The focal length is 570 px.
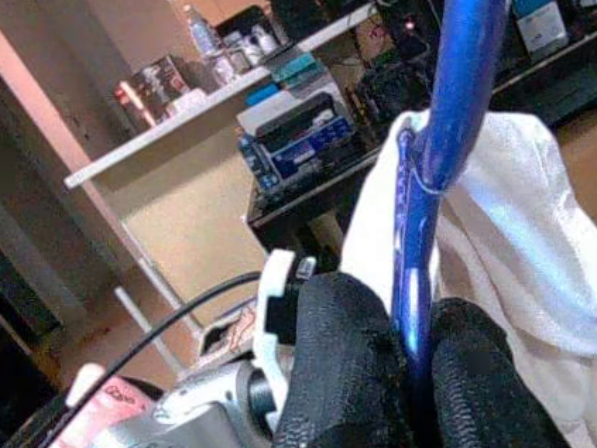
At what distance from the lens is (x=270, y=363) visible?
0.325 metres

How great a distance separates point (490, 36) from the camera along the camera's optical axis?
2.55 inches

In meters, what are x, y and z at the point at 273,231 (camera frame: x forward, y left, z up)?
(1.432, 0.059, -0.019)

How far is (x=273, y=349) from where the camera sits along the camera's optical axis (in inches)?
12.72

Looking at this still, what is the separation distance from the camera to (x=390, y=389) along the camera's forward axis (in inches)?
2.61

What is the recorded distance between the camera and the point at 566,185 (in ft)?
0.675

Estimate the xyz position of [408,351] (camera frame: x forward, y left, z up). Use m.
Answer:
(0.078, -0.015, -0.018)

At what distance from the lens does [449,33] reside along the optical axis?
67mm

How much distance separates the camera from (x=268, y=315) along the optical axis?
1.046 feet

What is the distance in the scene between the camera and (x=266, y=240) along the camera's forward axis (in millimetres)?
1442

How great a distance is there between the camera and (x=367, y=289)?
8.8 cm

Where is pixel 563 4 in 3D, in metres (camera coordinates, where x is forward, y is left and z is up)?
(1.399, -0.668, 0.550)
